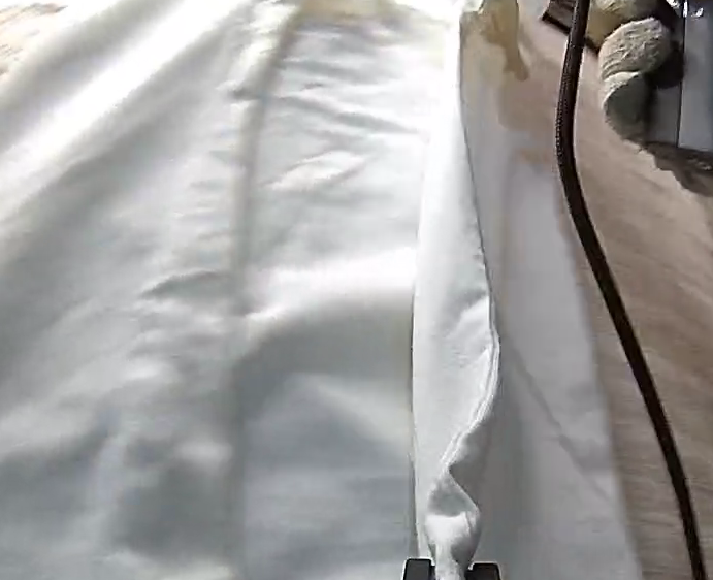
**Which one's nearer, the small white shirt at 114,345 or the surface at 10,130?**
The small white shirt at 114,345

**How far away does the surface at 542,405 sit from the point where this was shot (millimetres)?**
198 mm

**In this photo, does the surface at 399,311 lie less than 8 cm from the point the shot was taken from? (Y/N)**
N

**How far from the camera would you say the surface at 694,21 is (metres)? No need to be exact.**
0.18 m

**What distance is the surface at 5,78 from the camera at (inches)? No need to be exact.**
7 in

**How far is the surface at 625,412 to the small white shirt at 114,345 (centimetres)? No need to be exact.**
18 cm

